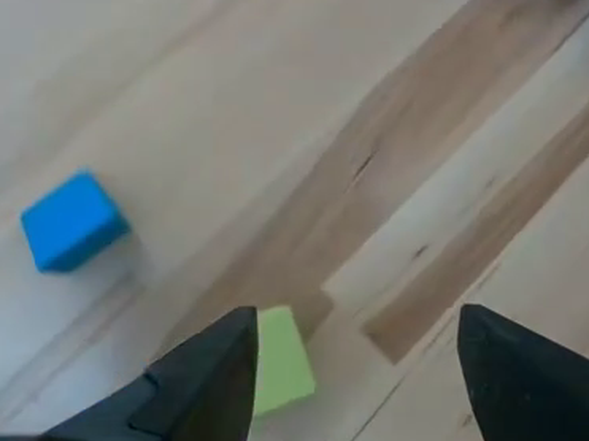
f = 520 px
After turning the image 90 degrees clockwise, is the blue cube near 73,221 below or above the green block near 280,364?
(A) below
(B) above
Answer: (B)
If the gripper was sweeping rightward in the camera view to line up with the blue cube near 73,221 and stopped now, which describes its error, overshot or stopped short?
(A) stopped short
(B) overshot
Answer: (B)
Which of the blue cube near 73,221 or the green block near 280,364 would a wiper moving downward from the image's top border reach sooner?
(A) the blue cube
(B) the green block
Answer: (A)
